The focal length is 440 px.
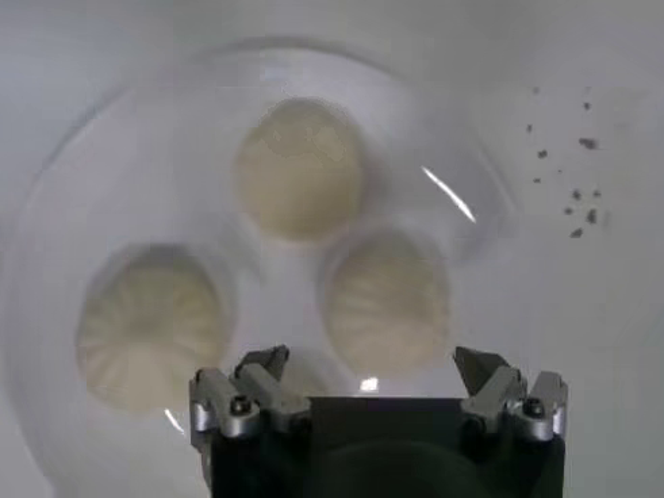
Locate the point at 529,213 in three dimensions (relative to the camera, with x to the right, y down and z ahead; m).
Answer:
(0.145, -0.026, 0.319)

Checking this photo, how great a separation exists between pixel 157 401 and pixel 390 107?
0.734 feet

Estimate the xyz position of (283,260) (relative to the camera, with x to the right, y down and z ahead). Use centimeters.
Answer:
(-3.1, 0.8, 29.1)

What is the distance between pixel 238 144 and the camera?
11.33 inches

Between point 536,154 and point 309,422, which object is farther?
point 536,154

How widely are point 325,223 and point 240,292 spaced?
0.071 metres

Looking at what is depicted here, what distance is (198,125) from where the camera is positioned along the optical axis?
280mm

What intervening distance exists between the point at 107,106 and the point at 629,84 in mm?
383

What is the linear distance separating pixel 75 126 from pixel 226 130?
9.4 cm

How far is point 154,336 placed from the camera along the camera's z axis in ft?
0.777

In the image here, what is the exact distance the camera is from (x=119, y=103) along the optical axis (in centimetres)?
26.4

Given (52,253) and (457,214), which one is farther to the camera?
(457,214)

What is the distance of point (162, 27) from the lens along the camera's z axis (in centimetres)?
29.5

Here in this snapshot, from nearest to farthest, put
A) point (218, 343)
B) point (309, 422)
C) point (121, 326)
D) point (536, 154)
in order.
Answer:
1. point (309, 422)
2. point (121, 326)
3. point (218, 343)
4. point (536, 154)

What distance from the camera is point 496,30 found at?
32.6 centimetres

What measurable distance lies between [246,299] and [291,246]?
0.044 m

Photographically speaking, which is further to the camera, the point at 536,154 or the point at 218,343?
the point at 536,154

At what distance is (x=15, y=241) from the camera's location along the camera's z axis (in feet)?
0.822

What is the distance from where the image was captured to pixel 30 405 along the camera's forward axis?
9.94 inches

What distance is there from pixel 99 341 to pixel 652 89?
42.9cm

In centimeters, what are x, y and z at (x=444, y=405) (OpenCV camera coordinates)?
(4.1, 5.7, 15.9)

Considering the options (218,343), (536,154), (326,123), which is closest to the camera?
(218,343)

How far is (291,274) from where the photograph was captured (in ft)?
0.957
